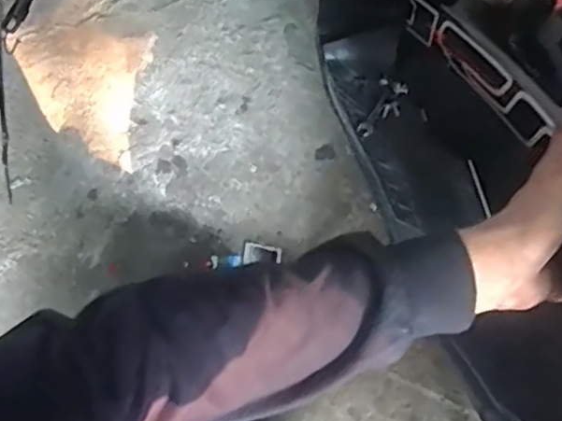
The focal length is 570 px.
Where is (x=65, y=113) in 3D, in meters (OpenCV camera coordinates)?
(-0.380, -0.173, 0.972)

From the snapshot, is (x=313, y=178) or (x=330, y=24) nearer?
(x=330, y=24)

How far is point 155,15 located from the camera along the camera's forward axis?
1.075 meters

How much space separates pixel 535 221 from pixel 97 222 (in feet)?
2.309

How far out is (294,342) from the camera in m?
0.341

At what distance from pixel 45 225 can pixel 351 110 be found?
510 mm

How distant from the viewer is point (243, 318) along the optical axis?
332 mm

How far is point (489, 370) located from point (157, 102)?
70.8 centimetres

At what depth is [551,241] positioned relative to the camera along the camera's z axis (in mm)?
367

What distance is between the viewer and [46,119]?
95.4 cm

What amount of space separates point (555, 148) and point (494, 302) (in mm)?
99

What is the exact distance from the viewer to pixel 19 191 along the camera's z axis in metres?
0.909

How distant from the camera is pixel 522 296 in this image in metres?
0.386

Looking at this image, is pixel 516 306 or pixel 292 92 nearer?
pixel 516 306

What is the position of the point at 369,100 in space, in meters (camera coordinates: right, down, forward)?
(0.110, -0.142, 0.770)

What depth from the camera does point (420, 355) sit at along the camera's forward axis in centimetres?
87.5

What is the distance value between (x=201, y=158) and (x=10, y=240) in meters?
0.347

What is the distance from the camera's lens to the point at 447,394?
866 millimetres

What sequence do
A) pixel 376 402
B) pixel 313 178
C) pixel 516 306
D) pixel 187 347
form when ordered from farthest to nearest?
1. pixel 313 178
2. pixel 376 402
3. pixel 516 306
4. pixel 187 347

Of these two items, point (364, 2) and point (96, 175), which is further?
point (96, 175)

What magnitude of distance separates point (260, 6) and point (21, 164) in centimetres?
55.2

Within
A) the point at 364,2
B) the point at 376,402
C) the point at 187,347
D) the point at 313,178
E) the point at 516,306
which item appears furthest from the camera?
the point at 313,178

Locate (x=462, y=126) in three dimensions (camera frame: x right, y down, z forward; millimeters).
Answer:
(216, -103, 753)
